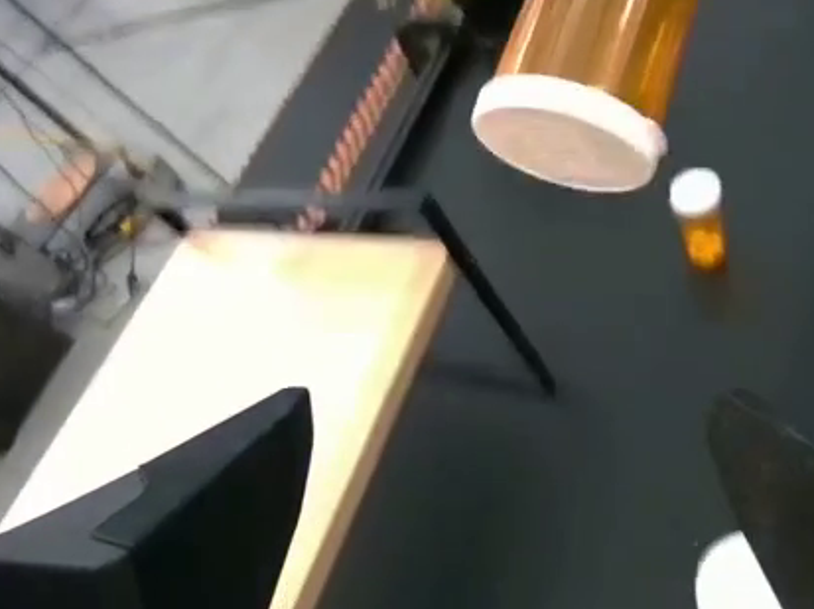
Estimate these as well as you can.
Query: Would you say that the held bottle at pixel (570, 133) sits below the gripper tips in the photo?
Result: no
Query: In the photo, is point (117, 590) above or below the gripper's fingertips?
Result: below
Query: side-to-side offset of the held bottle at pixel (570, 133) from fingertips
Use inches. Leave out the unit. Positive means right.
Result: 0.8
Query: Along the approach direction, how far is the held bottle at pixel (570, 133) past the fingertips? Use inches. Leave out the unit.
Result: 2.7
